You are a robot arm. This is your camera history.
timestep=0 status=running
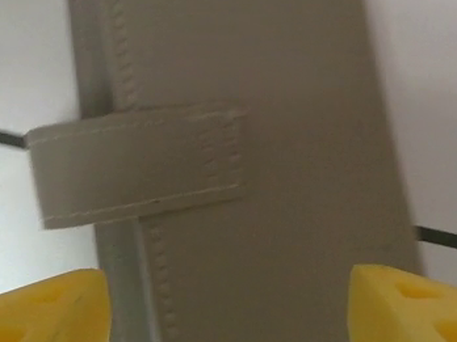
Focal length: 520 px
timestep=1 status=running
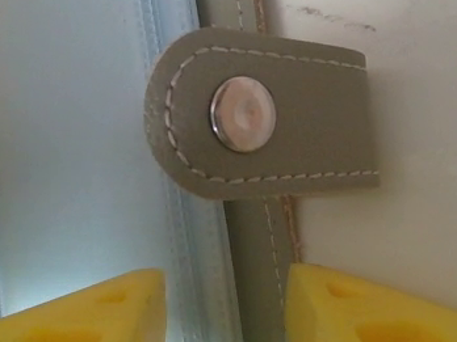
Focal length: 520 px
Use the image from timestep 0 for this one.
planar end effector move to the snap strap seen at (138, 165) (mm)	left: 19 / up: 12
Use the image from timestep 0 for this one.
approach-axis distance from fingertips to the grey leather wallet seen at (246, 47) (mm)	53
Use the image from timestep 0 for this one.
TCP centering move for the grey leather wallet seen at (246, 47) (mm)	right: 5 / up: 28
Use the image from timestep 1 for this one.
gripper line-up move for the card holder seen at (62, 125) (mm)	left: 37 / up: 17
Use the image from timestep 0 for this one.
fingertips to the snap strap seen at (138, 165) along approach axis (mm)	24
